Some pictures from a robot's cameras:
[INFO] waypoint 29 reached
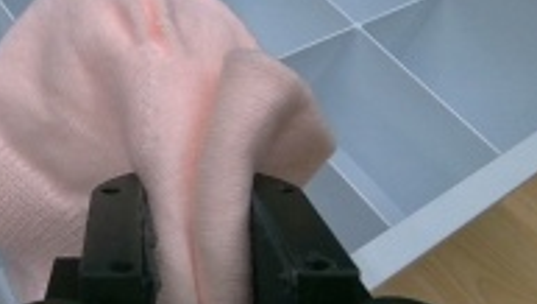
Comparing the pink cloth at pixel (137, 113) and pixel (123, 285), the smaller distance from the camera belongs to pixel (123, 285).
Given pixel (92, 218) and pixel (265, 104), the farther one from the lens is pixel (265, 104).
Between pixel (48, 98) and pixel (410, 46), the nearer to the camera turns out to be pixel (48, 98).
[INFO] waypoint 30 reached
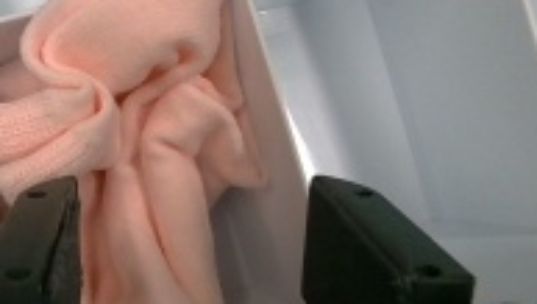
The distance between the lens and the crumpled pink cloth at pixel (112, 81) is 4.4 inches.
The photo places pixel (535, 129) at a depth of 5.9 inches.
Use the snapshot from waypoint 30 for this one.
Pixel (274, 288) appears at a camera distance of 5.9 inches.
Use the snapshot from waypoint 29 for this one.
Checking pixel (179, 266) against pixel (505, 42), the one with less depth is pixel (179, 266).
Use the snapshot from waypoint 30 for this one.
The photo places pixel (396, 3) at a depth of 7.0 inches.
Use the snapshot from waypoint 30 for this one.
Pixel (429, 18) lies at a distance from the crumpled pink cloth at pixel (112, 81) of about 3.6 inches.
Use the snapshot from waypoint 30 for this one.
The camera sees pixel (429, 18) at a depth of 6.6 inches.
